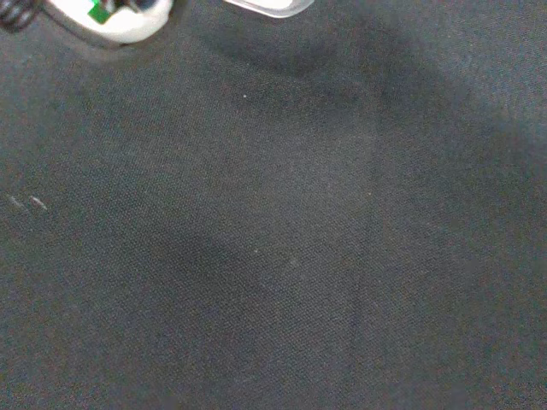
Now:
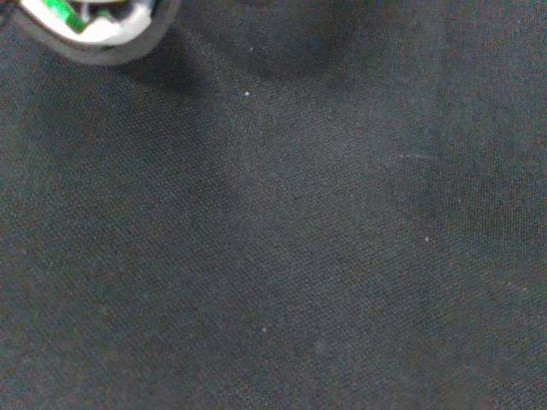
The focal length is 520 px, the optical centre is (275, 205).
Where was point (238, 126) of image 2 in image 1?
[242, 111]
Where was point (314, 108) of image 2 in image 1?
[296, 97]
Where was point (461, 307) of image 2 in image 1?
[399, 234]
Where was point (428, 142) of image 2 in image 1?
[381, 120]
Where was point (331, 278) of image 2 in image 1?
[307, 214]
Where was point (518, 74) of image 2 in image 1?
[452, 69]
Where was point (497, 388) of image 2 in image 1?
[424, 287]
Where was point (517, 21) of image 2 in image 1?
[454, 28]
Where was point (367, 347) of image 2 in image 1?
[332, 259]
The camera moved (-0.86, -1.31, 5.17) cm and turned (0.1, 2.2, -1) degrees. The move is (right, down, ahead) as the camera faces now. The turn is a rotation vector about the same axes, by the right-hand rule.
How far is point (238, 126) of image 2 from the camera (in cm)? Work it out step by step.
Same point in image 1: (242, 111)
Lens distortion: small
With the camera's turn undone = (242, 111) rotated by (-0.1, -2.2, 1) degrees = (224, 111)
Disparity in y = 111 − 126 = -15 px
Pixels from centre = 111 − 205 = -94 px
Depth = (focal length × move down − pixels from centre × move ahead) ÷ disparity = (520 × (-1.31) − (-94) × 5.17) ÷ (-15) = (-681.2 − (-485.98)) ÷ (-15) = -195.22 ÷ (-15) = 13.0 cm
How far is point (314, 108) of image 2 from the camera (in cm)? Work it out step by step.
Same point in image 1: (296, 97)
Lens distortion: small
With the camera's turn undone = (296, 97) rotated by (-0.1, -2.2, 1) degrees = (278, 98)
Disparity in x = 278 − 314 = -36 px
Pixels from centre = 278 − 275 = 3 px
Depth = (focal length × move right − pixels from centre × move ahead) ÷ disparity = (520 × (-0.86) − 3 × 5.17) ÷ (-36) = (-447.2 − 15.51) ÷ (-36) = -462.71 ÷ (-36) = 12.9 cm
